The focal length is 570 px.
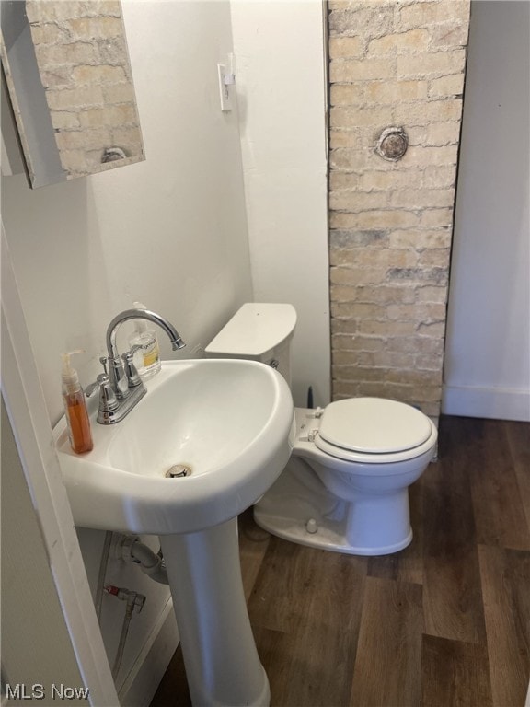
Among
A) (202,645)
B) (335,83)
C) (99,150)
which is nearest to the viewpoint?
(99,150)

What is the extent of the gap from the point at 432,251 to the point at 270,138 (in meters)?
0.72

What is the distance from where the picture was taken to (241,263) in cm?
215

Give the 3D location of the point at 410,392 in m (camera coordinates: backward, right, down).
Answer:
(-2.34, 0.60, 0.16)

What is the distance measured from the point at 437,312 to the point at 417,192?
1.51 ft

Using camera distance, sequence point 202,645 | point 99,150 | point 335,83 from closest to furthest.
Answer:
1. point 99,150
2. point 202,645
3. point 335,83

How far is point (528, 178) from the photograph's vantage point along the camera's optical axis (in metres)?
2.17

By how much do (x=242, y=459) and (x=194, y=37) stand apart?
1272mm

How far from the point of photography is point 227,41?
1867mm

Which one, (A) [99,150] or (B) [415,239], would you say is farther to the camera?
(B) [415,239]

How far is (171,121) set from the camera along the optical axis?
152cm

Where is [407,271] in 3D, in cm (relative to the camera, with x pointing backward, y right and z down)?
(-214, 54, -31)

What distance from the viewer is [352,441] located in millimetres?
1771

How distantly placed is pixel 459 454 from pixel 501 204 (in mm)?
1026

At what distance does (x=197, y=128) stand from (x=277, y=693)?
159 cm

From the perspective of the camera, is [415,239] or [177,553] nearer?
[177,553]

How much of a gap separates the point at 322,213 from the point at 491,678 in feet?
5.07

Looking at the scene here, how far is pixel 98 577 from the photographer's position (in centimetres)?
126

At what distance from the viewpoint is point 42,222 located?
1067mm

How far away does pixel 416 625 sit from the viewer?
164 cm

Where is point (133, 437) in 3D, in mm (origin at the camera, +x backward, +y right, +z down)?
(-1171, -270, 174)

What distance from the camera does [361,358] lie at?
2326 millimetres

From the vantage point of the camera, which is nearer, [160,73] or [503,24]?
[160,73]
